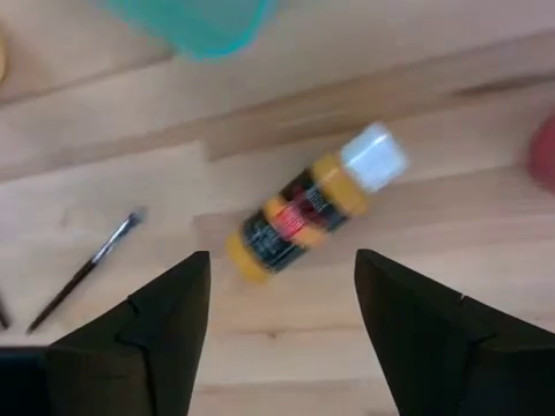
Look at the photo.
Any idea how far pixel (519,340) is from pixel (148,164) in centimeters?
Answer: About 19.6 cm apart.
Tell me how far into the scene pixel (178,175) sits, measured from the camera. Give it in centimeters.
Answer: 21.5 cm or so.
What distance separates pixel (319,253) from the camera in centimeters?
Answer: The camera is 22.4 cm from pixel (319,253).
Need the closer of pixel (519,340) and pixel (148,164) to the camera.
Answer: Going with pixel (519,340).
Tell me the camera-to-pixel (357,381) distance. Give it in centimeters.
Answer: Approximately 25.9 cm.
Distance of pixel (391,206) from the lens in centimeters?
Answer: It's roughly 20.7 cm from the lens.
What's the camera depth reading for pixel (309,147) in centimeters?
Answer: Its depth is about 20.0 cm.
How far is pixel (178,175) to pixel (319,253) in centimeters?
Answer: It's about 9.4 cm.
